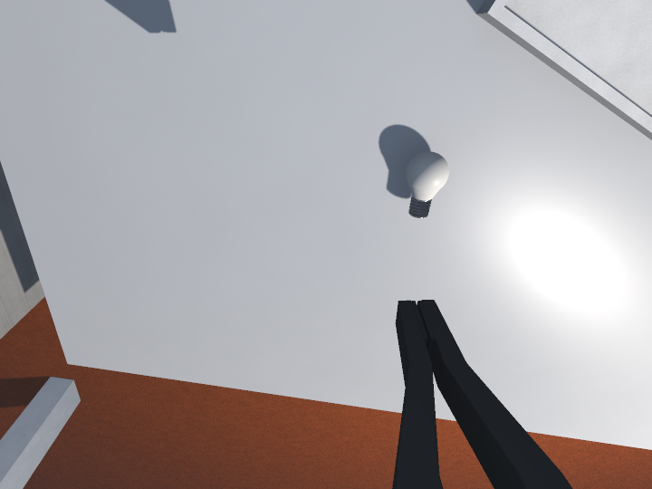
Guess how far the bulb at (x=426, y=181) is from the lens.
7.7 inches
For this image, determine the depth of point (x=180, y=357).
13.4 inches
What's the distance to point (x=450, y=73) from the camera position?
7.3 inches
